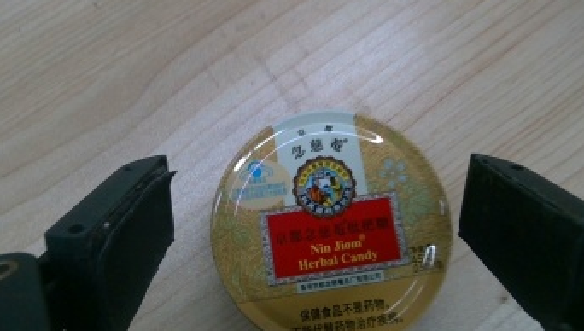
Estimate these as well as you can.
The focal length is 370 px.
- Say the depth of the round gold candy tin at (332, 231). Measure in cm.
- 10.7 centimeters
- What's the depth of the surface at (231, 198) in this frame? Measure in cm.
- 10.9 centimeters
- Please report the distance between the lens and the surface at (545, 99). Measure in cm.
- 14.1 centimeters
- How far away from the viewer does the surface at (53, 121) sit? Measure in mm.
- 138 millimeters
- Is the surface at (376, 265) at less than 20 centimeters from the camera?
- yes
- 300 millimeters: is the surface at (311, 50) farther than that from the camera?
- no
